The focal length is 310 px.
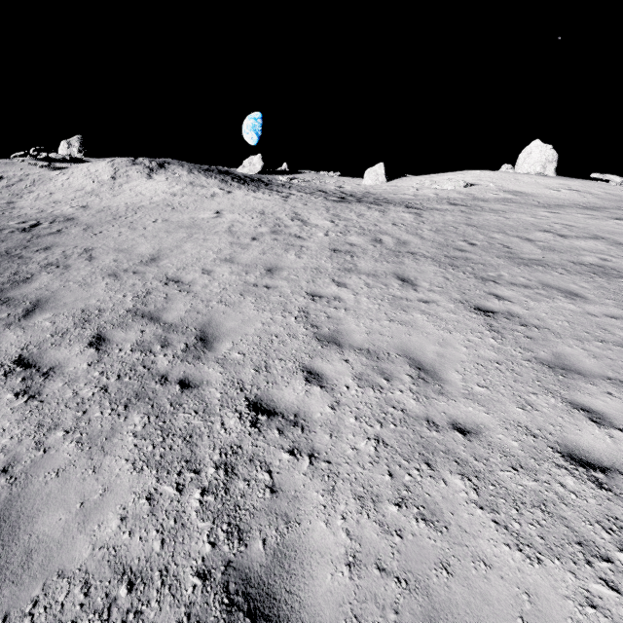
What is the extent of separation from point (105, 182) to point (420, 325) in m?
28.4

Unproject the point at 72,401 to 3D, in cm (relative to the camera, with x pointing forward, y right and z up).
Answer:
(446, -343, -129)

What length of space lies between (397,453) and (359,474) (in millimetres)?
593

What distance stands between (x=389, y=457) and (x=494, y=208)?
2143cm

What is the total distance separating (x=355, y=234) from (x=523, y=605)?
12.8 metres

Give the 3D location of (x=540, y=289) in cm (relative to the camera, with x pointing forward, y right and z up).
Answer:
(852, 627, 60)

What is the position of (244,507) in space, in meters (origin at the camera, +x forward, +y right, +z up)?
(3.25, -0.70, -2.05)

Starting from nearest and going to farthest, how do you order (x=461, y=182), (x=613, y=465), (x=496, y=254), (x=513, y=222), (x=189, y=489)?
(x=189, y=489) < (x=613, y=465) < (x=496, y=254) < (x=513, y=222) < (x=461, y=182)

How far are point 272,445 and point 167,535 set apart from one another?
4.53ft

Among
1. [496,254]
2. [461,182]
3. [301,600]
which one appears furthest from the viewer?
[461,182]

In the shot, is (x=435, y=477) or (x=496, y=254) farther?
(x=496, y=254)

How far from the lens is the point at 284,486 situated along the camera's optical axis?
3.47 meters

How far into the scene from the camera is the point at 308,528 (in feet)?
10.1

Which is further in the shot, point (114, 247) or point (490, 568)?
point (114, 247)

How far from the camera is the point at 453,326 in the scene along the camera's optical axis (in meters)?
6.75

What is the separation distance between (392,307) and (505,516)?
4.91m

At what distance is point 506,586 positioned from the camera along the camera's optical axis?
268cm

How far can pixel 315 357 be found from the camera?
5668 mm

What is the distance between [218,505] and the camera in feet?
10.7

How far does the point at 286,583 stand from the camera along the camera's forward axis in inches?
105

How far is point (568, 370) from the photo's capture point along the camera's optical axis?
5.40 m

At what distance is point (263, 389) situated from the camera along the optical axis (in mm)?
4867

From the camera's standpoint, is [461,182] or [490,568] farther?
[461,182]
